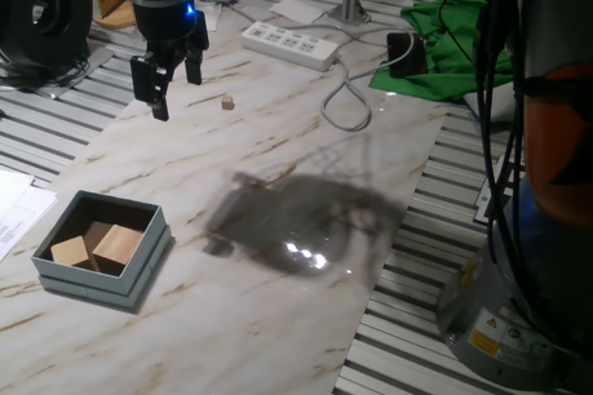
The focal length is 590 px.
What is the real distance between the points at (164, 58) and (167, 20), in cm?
5.6
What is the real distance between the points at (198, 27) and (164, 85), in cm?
10.1
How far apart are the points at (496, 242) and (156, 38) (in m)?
0.476
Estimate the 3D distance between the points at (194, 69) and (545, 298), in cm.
54.6
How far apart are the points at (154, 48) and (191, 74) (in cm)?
12.0
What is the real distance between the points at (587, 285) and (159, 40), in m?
0.573
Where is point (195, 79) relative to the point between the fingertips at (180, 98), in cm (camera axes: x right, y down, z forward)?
2.0, -3.2, 2.0
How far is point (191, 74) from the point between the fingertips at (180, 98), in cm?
4.4
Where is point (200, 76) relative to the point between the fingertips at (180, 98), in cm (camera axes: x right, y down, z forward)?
2.8, -3.4, 1.3
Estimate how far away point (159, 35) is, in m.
0.726
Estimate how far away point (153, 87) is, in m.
0.748
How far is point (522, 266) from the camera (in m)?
0.672
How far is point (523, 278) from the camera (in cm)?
67.2
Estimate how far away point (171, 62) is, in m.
0.761
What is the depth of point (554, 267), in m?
0.659
